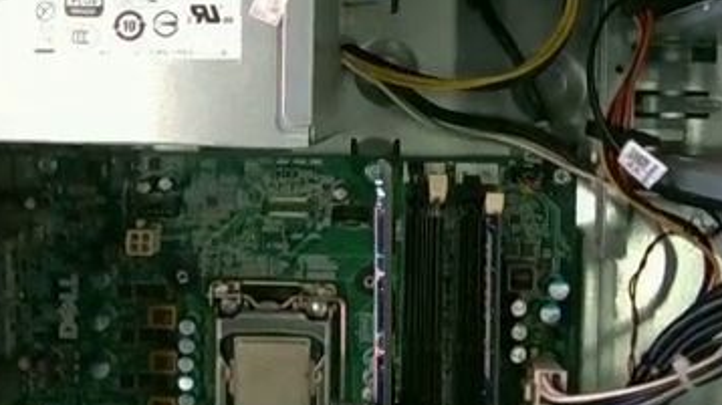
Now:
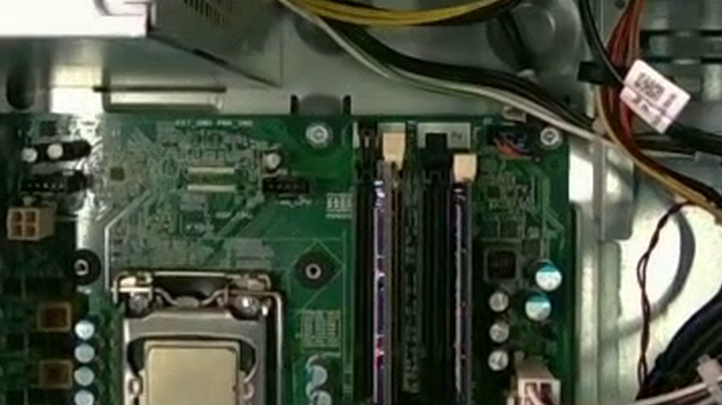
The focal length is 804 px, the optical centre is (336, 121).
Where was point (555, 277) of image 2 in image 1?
[564, 289]
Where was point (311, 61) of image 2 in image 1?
[367, 110]
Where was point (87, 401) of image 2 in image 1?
[188, 384]
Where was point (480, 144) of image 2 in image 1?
[506, 181]
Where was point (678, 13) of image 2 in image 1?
[667, 76]
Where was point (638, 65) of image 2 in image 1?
[631, 141]
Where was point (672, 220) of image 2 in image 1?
[659, 244]
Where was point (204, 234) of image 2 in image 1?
[282, 251]
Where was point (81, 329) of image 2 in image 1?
[183, 326]
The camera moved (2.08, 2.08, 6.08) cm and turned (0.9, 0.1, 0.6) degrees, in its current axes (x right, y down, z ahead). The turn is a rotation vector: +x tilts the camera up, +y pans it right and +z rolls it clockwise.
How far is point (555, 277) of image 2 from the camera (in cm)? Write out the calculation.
Match in image 1: (564, 289)
Lens distortion: small
With the camera's turn undone = (564, 289) rotated by (-0.9, -0.1, -0.6) degrees = (565, 300)
Shift in y = 300 - 277 = 23 px
Pixels from centre = 300 - 121 = 179 px
Depth = (focal length · move down - pixels from centre · move ahead) / shift = (804 · 2.08 - 179 · 6.08) / 23 = (1672.32 - 1088.32) / 23 = 584 / 23 = 25.4 cm
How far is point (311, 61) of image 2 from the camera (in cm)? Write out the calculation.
Match in image 1: (367, 110)
Lens distortion: small
With the camera's turn undone = (367, 110) rotated by (-0.9, -0.1, -0.6) degrees = (366, 122)
Shift in y = 122 - 61 = 61 px
Pixels from centre = 122 - 121 = 1 px
Depth = (focal length · move down - pixels from centre · move ahead) / shift = (804 · 2.08 - 1 · 6.08) / 61 = (1672.32 - 6.08) / 61 = 1666.24 / 61 = 27.3 cm
